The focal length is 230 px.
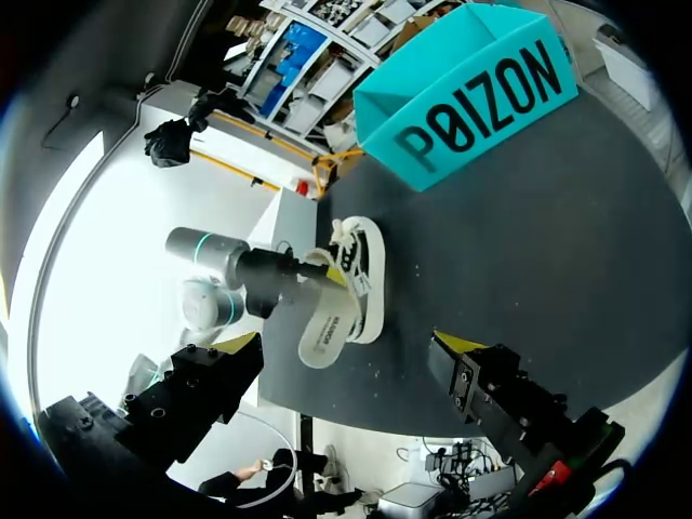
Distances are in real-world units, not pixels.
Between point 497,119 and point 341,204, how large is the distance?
0.48 meters

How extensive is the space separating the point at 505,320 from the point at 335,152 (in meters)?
2.60

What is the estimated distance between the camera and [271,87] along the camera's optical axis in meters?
2.02

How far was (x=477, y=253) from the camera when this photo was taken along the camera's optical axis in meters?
0.28

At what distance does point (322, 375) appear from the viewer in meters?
0.46

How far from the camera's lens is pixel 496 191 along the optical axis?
27.6 centimetres

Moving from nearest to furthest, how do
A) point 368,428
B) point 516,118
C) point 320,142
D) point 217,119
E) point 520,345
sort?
point 520,345, point 516,118, point 368,428, point 217,119, point 320,142

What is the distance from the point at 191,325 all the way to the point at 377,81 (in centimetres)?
67.2

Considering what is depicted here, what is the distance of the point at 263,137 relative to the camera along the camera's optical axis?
2.06m

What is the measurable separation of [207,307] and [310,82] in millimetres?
2230

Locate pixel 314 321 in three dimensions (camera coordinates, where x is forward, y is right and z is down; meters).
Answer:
(0.333, -0.048, 0.099)

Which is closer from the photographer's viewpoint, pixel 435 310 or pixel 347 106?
pixel 435 310

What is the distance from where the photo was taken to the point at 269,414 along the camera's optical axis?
1393 mm

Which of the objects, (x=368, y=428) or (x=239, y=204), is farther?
(x=239, y=204)

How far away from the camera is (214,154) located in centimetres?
200.4

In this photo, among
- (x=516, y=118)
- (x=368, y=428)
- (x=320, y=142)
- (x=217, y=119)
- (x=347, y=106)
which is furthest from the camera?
(x=320, y=142)

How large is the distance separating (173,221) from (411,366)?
6.548ft

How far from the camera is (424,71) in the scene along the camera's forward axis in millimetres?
390

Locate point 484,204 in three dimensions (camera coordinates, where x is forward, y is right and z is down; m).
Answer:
(0.289, 0.207, -0.076)

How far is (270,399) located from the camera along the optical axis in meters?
0.63

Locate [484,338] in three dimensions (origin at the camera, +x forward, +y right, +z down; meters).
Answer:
(0.233, 0.173, 0.103)

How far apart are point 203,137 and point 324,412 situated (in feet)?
8.31

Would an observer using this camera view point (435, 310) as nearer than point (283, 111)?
Yes
